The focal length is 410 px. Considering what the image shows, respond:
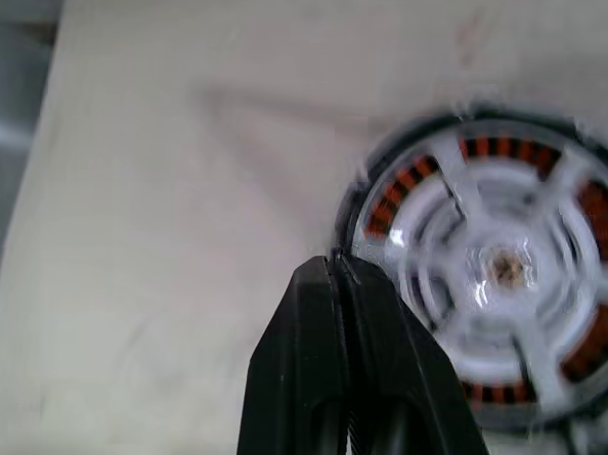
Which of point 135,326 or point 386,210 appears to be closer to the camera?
point 386,210

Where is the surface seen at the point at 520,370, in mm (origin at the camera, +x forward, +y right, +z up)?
(101, 54, -36)

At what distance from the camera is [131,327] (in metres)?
0.168

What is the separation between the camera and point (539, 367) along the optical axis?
3.98 inches

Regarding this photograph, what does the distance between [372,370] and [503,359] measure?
0.060 m

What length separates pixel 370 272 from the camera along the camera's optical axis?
7.9 centimetres

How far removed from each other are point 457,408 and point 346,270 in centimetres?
3.3

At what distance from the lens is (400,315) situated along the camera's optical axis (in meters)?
0.067

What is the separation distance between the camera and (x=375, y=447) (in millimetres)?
62

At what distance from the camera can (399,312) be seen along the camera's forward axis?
0.068 metres

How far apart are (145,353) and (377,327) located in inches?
5.23

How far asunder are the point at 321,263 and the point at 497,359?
55 millimetres

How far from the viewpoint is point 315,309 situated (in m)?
0.070

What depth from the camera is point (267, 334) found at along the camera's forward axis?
0.220 feet

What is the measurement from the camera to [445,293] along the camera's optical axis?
4.21 inches

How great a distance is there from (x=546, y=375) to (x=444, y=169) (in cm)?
5.9

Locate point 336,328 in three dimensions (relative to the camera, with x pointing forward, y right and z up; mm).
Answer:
(67, 5, -17)

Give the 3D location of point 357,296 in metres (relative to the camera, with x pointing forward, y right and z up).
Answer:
(0.071, 0.009, -0.012)

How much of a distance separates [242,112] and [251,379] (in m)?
0.123
